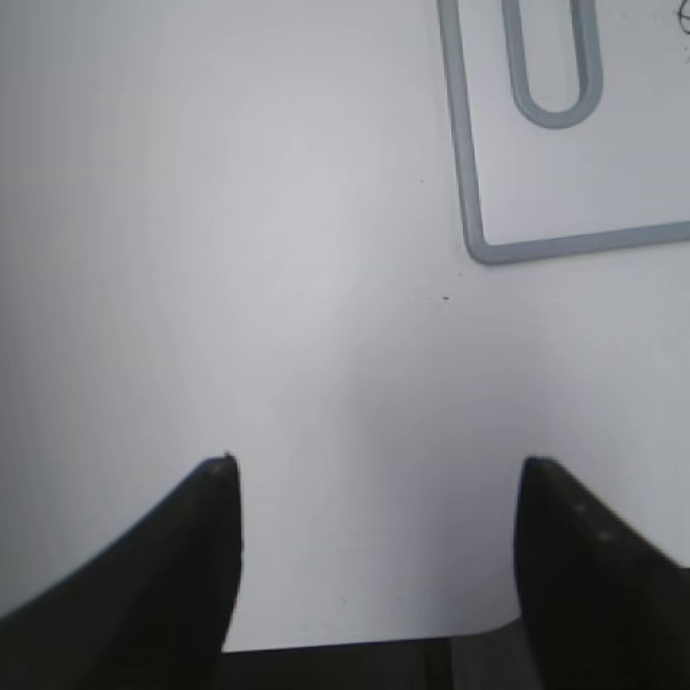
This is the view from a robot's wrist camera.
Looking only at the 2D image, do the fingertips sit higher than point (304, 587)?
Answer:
yes
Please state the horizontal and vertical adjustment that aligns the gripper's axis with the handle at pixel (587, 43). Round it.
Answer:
right 9 centimeters; up 8 centimeters
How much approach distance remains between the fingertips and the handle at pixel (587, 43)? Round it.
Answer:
about 23 centimeters
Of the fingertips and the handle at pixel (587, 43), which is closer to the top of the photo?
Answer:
the handle at pixel (587, 43)
